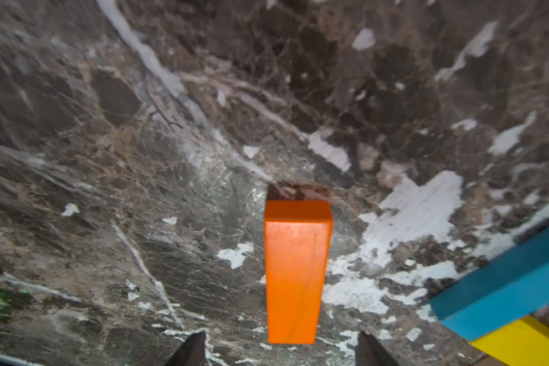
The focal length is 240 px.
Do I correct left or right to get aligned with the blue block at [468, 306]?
right
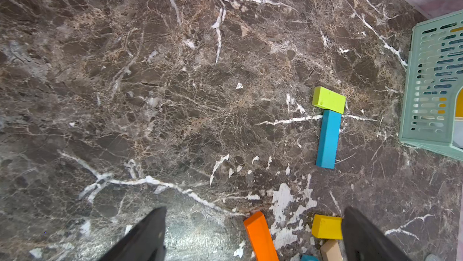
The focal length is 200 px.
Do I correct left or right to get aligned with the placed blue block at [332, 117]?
right
